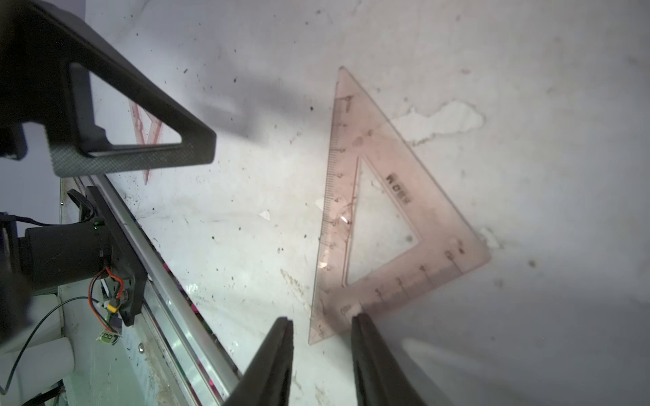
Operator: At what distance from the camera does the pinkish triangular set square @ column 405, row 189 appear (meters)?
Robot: 0.086m
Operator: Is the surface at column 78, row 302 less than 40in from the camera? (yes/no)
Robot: yes
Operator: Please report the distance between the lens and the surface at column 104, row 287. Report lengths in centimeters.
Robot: 30.6cm
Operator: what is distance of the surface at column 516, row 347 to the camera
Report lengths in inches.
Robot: 2.8in
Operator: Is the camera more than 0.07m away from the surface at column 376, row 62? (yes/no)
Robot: yes
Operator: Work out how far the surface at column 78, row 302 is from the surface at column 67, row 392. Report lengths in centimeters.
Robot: 27.4cm
